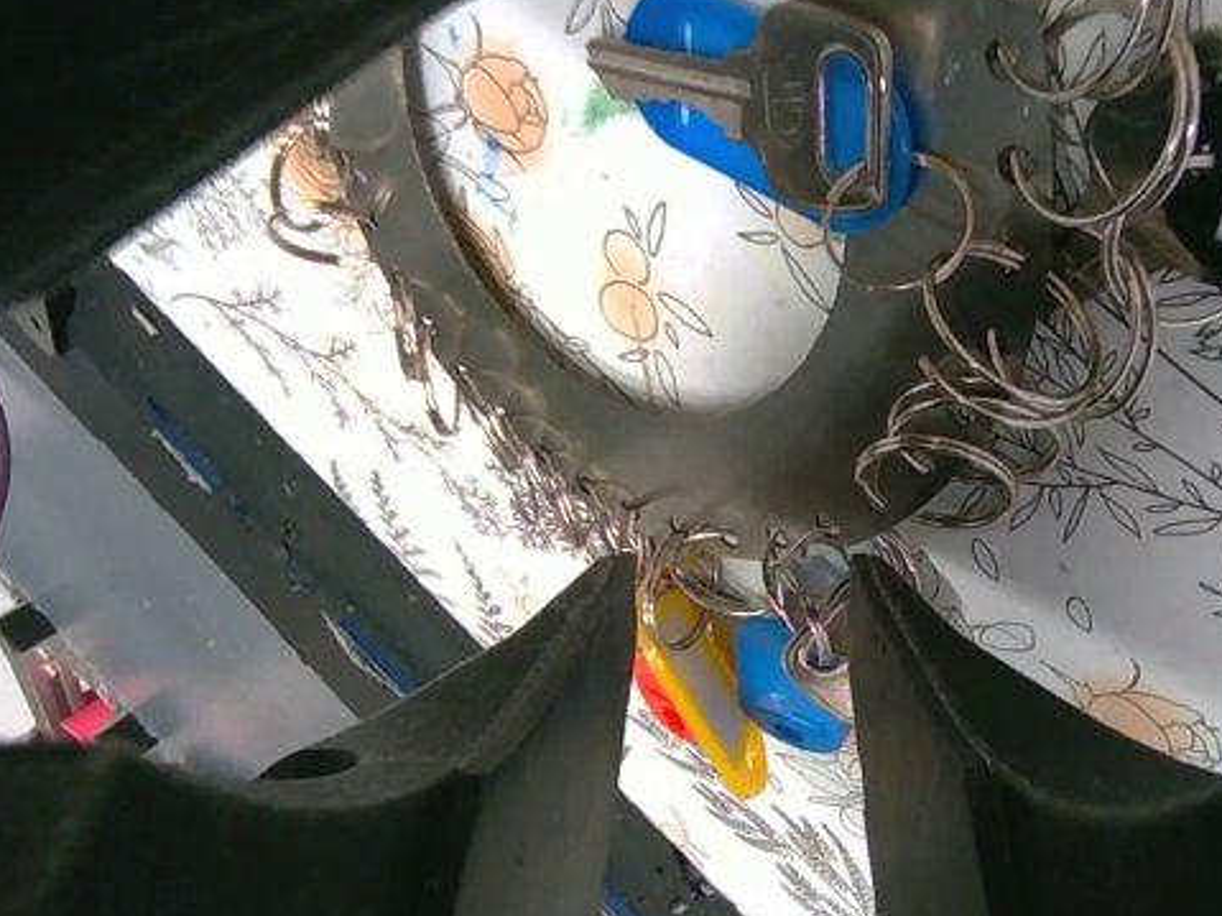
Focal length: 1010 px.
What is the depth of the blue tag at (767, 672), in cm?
19.4
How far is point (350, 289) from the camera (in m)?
0.221
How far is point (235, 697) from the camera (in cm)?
47.6
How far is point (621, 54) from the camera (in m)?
0.139
